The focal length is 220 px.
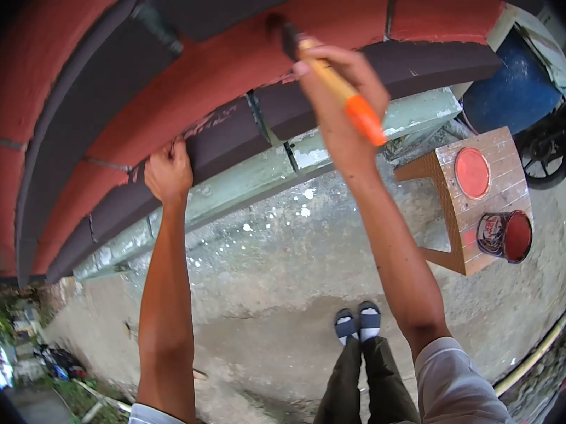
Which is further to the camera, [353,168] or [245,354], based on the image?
[245,354]

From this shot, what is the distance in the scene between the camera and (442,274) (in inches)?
35.11

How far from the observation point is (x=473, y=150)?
49.2 cm

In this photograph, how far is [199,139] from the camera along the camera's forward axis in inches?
14.75

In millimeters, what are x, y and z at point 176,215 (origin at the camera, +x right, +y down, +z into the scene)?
(-173, 5, 325)

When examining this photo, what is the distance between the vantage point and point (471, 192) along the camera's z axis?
510 millimetres

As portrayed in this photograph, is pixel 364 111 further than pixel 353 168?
No

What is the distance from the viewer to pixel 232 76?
0.309 m

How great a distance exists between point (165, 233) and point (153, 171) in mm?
122

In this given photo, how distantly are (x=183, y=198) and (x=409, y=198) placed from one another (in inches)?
39.63

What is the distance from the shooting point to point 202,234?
1.235 meters

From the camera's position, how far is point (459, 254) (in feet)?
1.765

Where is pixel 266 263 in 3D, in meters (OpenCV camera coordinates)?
(-0.090, 0.277, 1.154)

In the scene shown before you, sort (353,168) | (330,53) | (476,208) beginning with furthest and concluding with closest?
(476,208) → (353,168) → (330,53)

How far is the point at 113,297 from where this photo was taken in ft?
4.590

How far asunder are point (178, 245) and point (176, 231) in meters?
0.024

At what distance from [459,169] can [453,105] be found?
213mm

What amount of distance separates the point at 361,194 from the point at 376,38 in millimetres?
310

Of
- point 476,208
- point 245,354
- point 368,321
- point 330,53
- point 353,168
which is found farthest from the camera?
point 245,354

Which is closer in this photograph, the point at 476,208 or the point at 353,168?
the point at 353,168

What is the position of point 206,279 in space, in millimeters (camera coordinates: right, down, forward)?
(-479, 422, 1253)

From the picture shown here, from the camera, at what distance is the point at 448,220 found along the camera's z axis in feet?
1.909

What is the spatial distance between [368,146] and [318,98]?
2.70 inches
